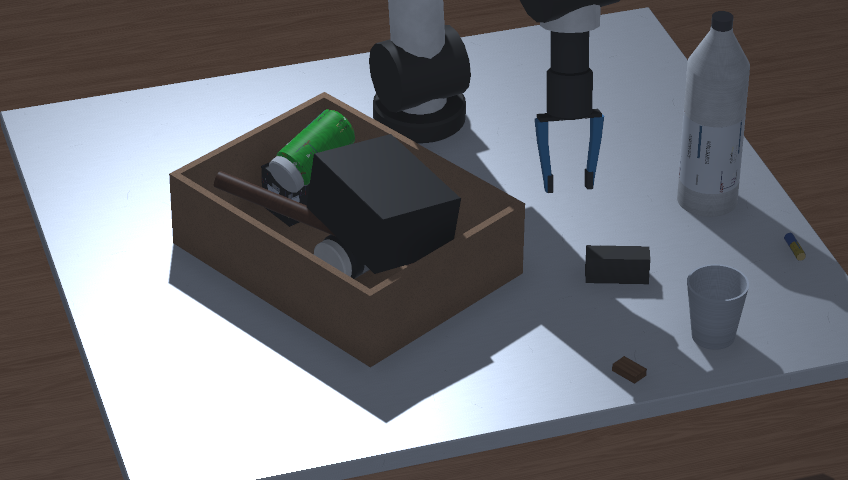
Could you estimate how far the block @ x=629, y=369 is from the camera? Roughly 362 cm.
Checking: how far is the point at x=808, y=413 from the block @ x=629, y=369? Roughly 125 cm.
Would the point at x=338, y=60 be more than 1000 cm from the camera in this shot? Nope.
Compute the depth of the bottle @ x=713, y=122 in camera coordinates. Roughly 383 cm.
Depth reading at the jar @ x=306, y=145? Roughly 381 cm.
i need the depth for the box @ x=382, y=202 Roughly 364 cm.
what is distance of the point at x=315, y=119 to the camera Roughly 385 cm.
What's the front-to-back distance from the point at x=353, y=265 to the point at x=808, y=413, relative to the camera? Roughly 105 cm.
